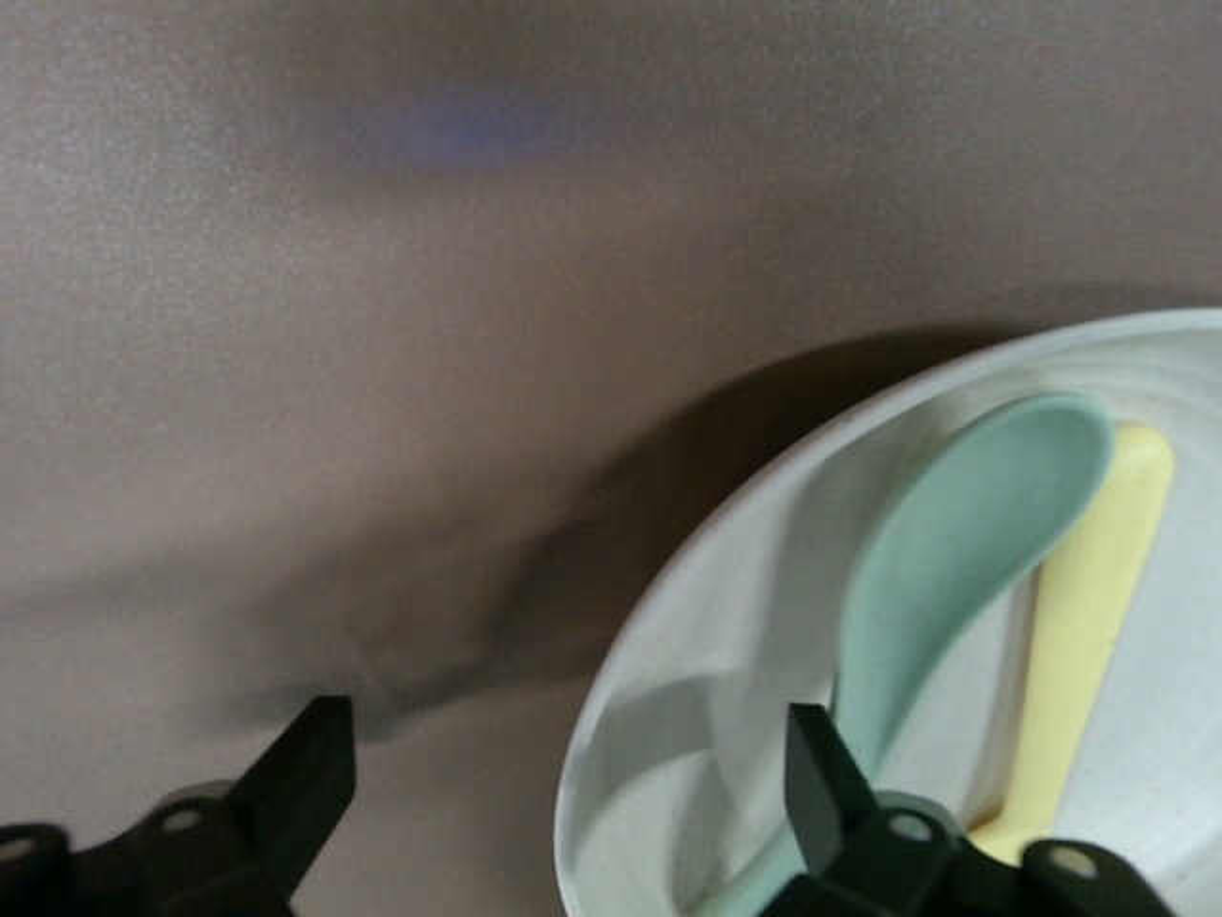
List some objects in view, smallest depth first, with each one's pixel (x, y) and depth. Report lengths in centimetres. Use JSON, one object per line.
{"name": "green plastic spoon", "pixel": [974, 518], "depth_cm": 14.4}
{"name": "yellow plastic utensil", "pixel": [1085, 589], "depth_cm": 15.4}
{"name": "white bowl", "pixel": [671, 782], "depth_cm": 16.6}

